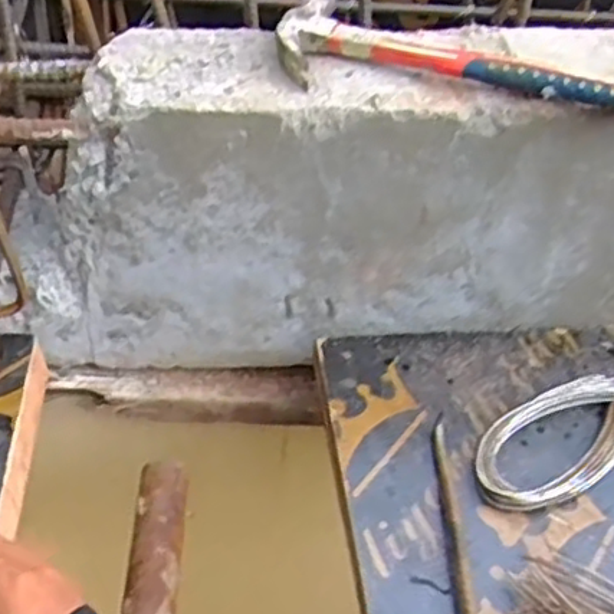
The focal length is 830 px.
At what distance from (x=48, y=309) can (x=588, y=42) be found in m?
0.556

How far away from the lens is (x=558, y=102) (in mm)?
671

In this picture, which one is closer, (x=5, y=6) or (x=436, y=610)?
(x=436, y=610)

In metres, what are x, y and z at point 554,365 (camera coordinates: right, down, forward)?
(0.236, 0.056, 0.801)

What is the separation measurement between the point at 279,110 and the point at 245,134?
0.111ft

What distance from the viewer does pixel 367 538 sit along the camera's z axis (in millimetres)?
648

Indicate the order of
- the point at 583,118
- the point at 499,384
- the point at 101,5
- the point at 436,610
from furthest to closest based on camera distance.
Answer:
the point at 101,5 > the point at 499,384 > the point at 583,118 > the point at 436,610

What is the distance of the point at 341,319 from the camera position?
0.810m

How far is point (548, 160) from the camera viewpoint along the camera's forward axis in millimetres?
712

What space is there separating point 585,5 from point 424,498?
63.7 cm

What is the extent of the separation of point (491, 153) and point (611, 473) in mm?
289

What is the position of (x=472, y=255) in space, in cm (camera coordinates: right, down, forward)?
(15.4, -4.8, 77.6)

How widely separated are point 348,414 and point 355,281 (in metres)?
0.129

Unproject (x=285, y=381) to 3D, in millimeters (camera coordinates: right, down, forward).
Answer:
(-22, 77, 863)

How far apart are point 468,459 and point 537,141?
0.274 m

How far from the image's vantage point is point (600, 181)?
0.730m

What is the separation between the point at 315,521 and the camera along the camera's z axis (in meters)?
0.985

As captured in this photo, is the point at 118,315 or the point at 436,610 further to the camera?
the point at 118,315

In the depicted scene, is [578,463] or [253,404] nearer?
[578,463]

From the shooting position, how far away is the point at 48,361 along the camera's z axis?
2.658 feet

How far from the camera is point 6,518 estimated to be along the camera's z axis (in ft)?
2.220

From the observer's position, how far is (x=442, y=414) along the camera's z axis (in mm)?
731

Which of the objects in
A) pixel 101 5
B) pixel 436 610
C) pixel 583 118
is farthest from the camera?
pixel 101 5
